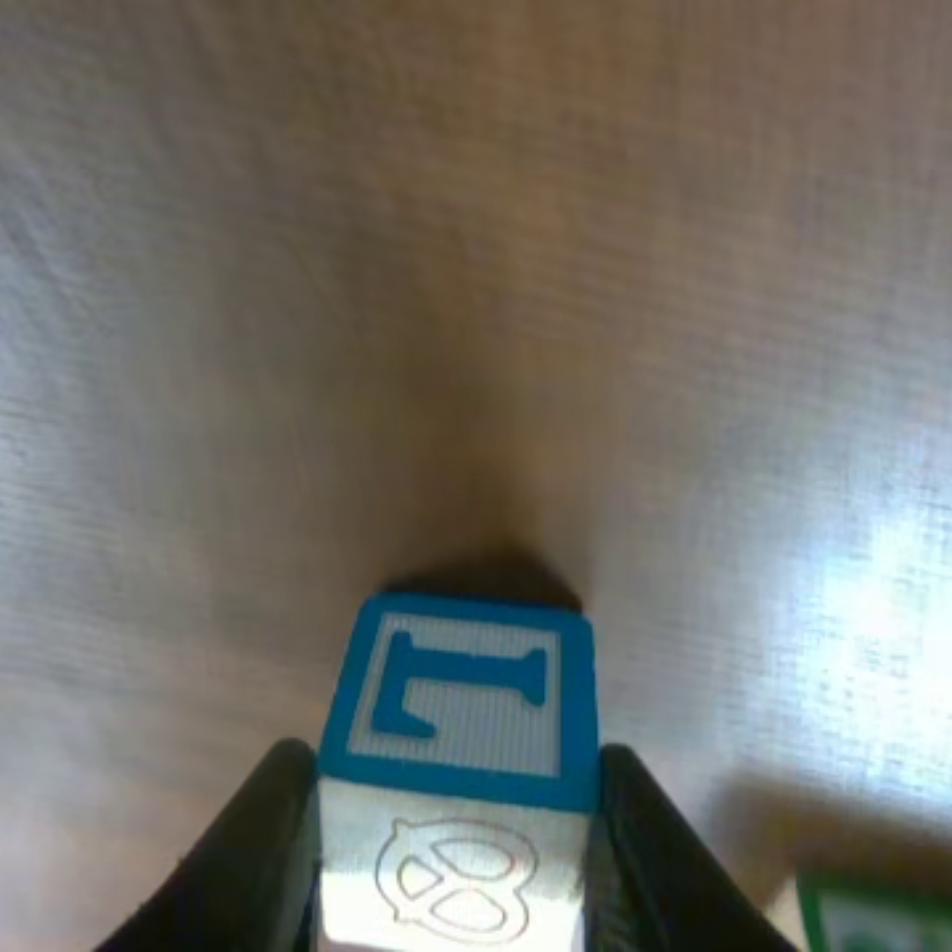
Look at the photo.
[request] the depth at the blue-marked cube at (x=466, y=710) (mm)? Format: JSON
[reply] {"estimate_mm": 91}
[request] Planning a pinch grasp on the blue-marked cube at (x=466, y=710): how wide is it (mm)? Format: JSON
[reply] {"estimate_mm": 28}
